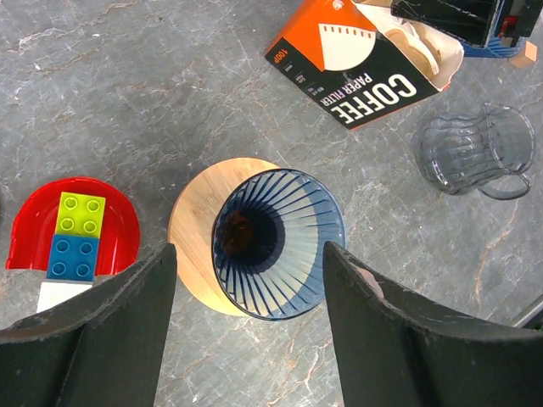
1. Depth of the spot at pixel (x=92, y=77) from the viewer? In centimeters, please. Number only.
32.4
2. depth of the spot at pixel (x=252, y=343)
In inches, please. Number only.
14.7
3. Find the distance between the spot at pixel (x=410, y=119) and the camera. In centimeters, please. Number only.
48.4
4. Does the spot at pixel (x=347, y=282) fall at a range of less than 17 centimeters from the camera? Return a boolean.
true
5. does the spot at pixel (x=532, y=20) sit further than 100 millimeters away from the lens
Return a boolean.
true
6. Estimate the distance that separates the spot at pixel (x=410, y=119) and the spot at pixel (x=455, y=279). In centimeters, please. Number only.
22.1
